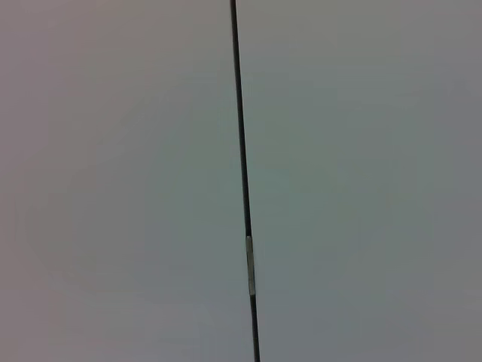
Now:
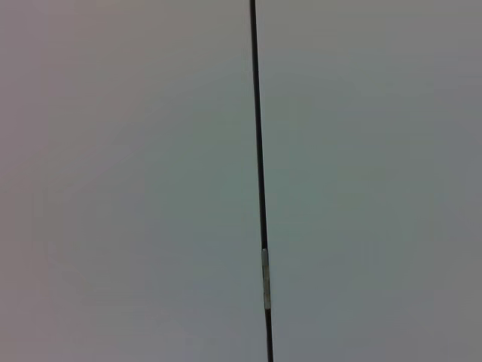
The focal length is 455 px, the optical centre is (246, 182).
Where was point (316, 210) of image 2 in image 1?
[298, 197]
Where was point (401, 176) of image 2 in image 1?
[381, 162]
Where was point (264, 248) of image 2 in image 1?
[248, 235]
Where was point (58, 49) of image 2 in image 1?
[40, 41]
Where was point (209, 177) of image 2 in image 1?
[193, 166]
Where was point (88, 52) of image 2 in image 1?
[70, 43]
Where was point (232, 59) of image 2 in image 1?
[213, 49]
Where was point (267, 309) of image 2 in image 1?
[252, 295]
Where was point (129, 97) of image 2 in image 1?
[112, 88]
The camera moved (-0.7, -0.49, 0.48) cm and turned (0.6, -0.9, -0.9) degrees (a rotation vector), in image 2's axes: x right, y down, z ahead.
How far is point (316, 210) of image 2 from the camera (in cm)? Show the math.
Match in image 1: (298, 197)
Lens distortion: small
Without the rotation = (298, 197) rotated by (-0.6, 0.9, 0.9) degrees = (305, 203)
Parallax in x = 305 - 316 = -11 px
Pixels from centre = 305 - 246 = 59 px
Depth = (focal length * move right - pixels from centre * move ahead) / parallax = (455 * (-0.7) - 59 * 0.48) / (-11) = (-318.5 - 28.32) / (-11) = -346.82 / (-11) = 31.5 cm
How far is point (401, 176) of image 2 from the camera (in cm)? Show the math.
Match in image 1: (381, 162)
Lens distortion: small
Without the rotation = (381, 162) rotated by (-0.6, 0.9, 0.9) degrees = (389, 169)
Parallax in x = 389 - 401 = -12 px
Pixels from centre = 389 - 246 = 143 px
Depth = (focal length * move right - pixels from centre * move ahead) / parallax = (455 * (-0.7) - 143 * 0.48) / (-12) = (-318.5 - 68.64) / (-12) = -387.14 / (-12) = 32.3 cm
